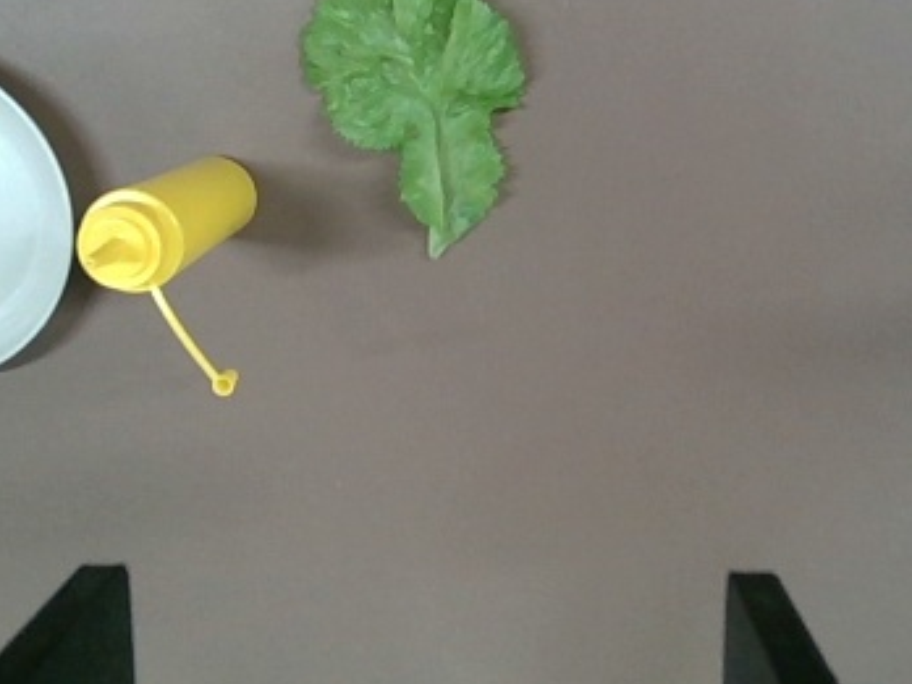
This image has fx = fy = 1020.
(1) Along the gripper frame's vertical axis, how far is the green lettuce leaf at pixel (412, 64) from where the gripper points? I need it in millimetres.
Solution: up: 103 millimetres
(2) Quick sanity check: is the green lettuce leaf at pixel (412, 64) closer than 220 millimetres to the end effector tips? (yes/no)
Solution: no
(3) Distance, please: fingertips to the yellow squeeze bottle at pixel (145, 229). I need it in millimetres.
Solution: 340 millimetres
